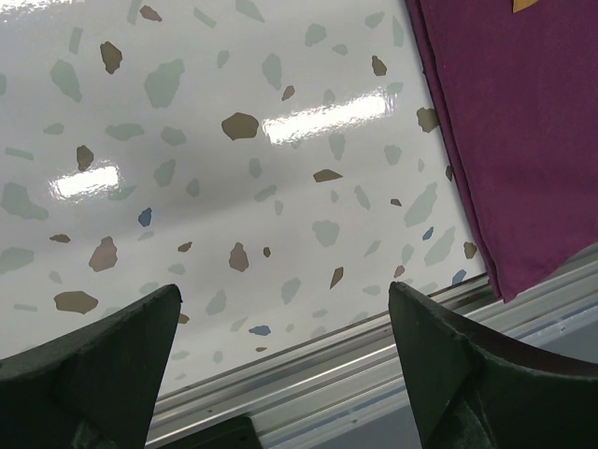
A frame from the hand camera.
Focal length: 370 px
The point at (584,290) vs the point at (533,134), which is nearer the lens?
A. the point at (533,134)
B. the point at (584,290)
Answer: A.
So how far away from us is the point at (117,269) in this picture?
A. 40.9 centimeters
B. 10.1 centimeters
C. 82.1 centimeters
D. 20.4 centimeters
Answer: D.
Could you check which is nearer to the camera, the point at (78,147) or the point at (21,414)?
A. the point at (21,414)
B. the point at (78,147)
Answer: A.
What's the depth to the point at (320,302)?
A. 26.2 centimeters
B. 14.3 centimeters
Answer: A.
is the point at (491,332) closer than 5 centimeters to the camera
A. Yes
B. No
Answer: B.
need distance the point at (21,414) to the point at (491,332)
A. 5.9 centimeters
B. 10.2 centimeters
C. 17.5 centimeters
Answer: B.
